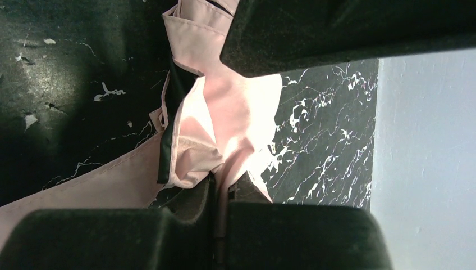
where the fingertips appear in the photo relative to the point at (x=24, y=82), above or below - below
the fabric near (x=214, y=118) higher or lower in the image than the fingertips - higher
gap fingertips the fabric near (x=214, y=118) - 47 millimetres
